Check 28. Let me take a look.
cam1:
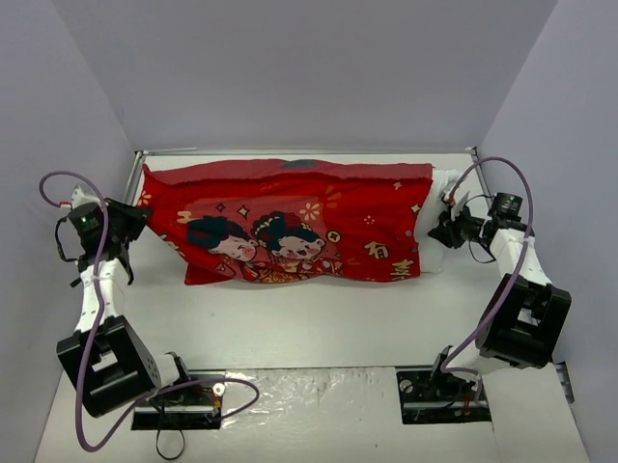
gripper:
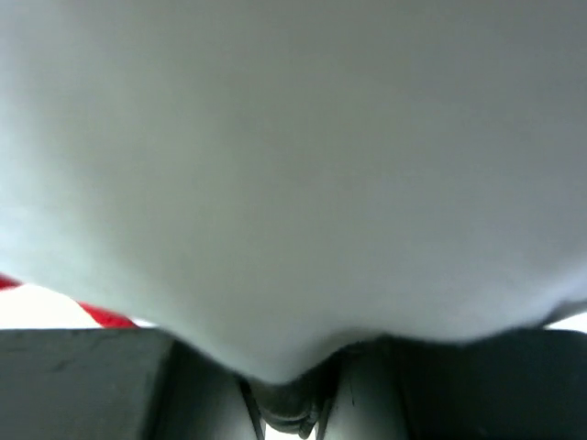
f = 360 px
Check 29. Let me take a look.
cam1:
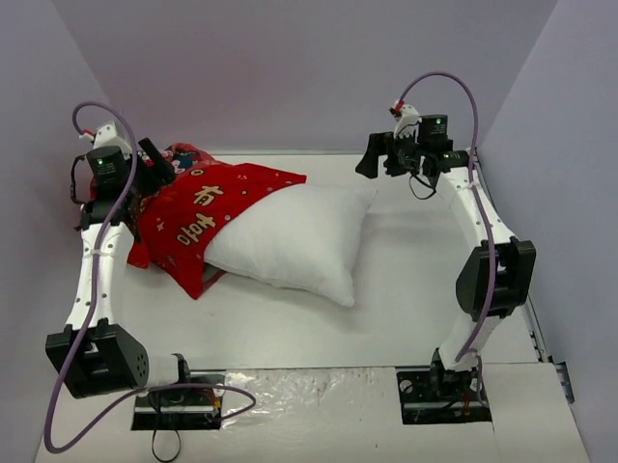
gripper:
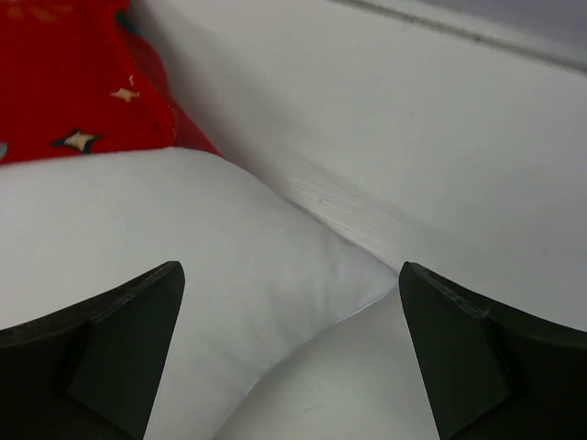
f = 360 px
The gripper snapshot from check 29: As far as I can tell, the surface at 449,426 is 0.102 m from the camera.
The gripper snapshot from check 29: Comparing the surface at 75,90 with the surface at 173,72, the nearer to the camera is the surface at 75,90.
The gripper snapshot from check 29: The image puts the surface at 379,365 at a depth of 0.339 m.
